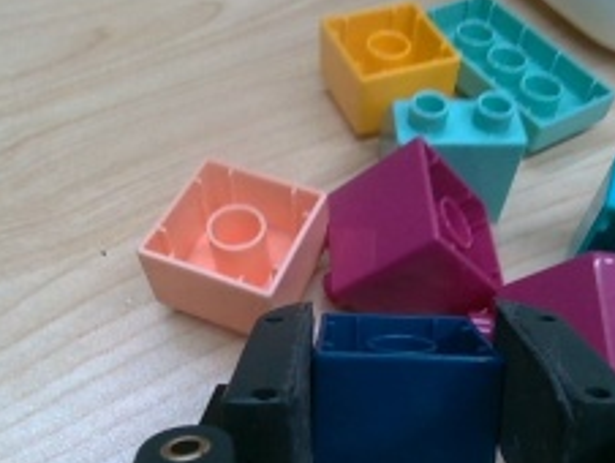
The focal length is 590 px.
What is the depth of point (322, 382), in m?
0.089
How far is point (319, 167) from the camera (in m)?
0.174
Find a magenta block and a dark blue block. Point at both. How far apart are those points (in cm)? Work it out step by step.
Magenta block: at (412, 241), depth ≈ 12.6 cm
Dark blue block: at (406, 369), depth ≈ 8.8 cm
Gap across the image ≈ 2.5 cm
Depth gap = 12.6 − 8.8 = 3.8 cm
Distance = √(gap across the image² + depth gap²) = √(2.5² + 3.8²) = 4.5 cm
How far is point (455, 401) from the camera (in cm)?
8.9
